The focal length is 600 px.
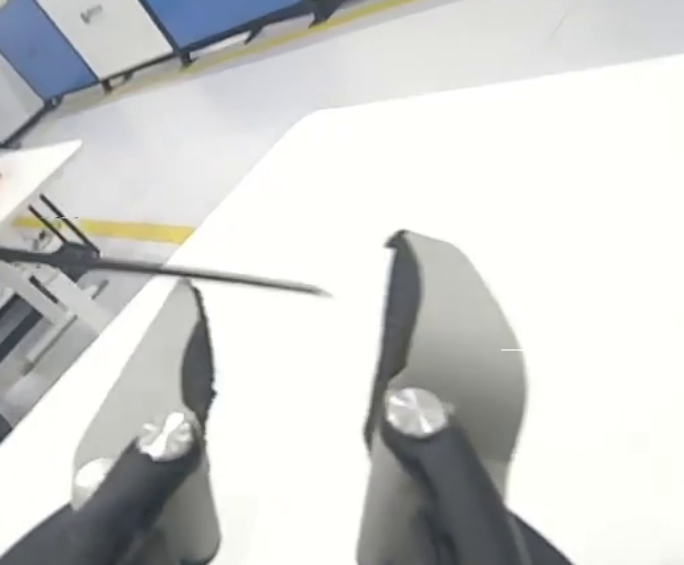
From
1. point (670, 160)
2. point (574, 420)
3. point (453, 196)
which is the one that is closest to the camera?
point (574, 420)

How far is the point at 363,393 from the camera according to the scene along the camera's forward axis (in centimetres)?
37.1

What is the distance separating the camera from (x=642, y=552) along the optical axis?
0.241m

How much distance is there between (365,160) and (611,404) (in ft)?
1.128

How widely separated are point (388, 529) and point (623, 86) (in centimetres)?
43.8

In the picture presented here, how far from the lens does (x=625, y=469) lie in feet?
0.870

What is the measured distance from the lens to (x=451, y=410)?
89mm

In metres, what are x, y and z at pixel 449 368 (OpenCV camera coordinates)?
(0.017, 0.014, 0.097)

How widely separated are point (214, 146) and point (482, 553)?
2838mm

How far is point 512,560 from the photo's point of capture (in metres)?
0.069

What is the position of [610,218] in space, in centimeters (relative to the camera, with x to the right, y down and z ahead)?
(16.4, -3.9, 36.3)

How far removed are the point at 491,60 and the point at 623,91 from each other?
1.724 m

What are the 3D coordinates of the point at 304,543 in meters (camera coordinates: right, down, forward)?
(-0.021, 0.142, 0.318)

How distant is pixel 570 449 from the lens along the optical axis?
28.3cm

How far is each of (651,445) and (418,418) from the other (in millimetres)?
225

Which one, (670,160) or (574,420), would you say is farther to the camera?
(670,160)

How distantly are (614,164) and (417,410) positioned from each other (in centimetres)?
35.8

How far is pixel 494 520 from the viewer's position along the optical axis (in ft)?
0.241

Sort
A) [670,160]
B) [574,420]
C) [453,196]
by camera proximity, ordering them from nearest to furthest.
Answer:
[574,420] < [670,160] < [453,196]

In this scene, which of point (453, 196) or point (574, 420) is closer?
point (574, 420)

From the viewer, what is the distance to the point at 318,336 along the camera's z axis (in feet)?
1.400

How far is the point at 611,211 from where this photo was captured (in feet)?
1.199
